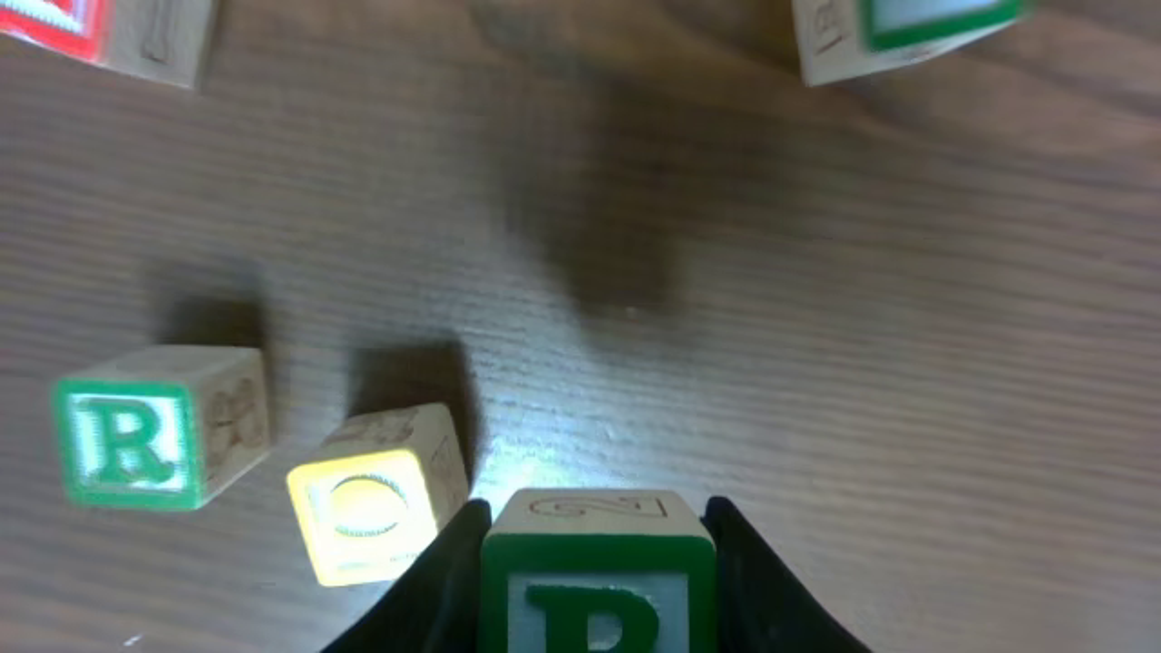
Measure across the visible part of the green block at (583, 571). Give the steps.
Real size ≈ 2.9 cm
Edge pixels: (483, 571), (715, 571)
Size in pixels = 715 - 483 = 232 px
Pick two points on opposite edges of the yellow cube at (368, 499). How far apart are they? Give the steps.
Real size ≈ 4.0 cm
Edge pixels: (298, 519), (465, 473)
Size in pixels = √((465 - 298)² + (519 - 473)²) = 173 px
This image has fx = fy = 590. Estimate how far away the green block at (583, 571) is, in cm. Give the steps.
Depth = focal length · real size / size in pixels = 590 · 2.9 / 232 = 7.4 cm
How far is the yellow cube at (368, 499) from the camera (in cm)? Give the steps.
Depth = focal length · real size / size in pixels = 590 · 4.0 / 173 = 13.6 cm
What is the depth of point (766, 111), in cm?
14.0
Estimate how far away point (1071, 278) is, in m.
0.148
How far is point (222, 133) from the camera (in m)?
0.143
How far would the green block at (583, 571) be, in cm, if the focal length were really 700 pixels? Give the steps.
Depth = focal length · real size / size in pixels = 700 · 2.9 / 232 = 8.8 cm
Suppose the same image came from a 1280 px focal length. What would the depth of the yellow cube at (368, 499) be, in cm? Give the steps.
Depth = focal length · real size / size in pixels = 1280 · 4.0 / 173 = 29.6 cm
